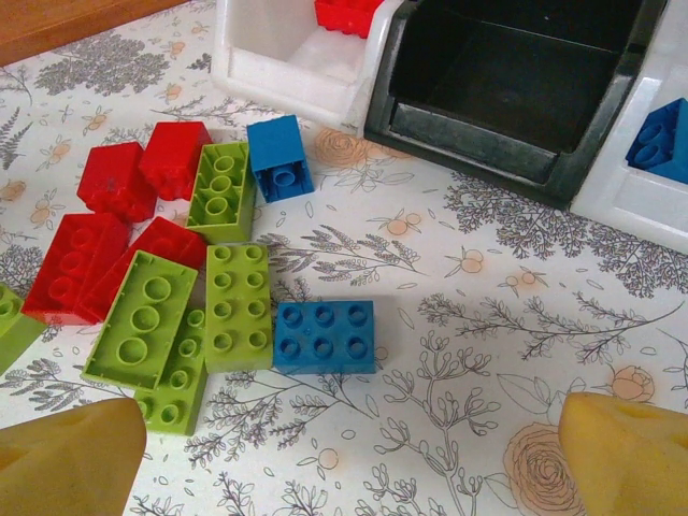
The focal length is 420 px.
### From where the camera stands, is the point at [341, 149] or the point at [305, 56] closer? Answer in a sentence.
The point at [341, 149] is closer to the camera.

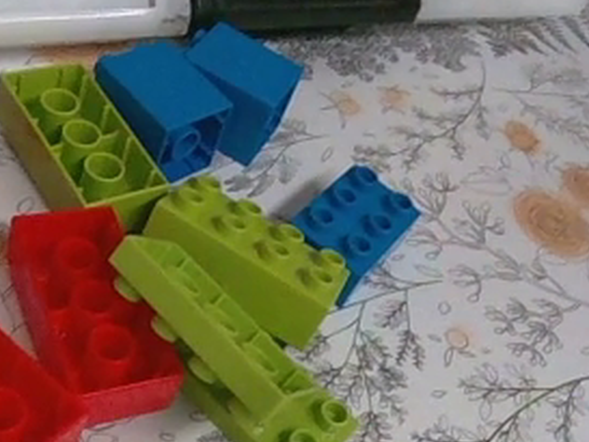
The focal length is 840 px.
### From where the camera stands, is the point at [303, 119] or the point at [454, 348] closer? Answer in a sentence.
The point at [454, 348] is closer to the camera.

